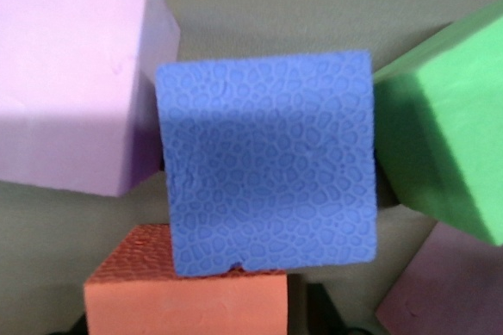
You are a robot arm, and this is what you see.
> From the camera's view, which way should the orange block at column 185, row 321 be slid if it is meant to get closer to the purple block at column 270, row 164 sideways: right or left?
Right.
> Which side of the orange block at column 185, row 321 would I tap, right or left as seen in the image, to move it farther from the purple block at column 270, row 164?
Right.
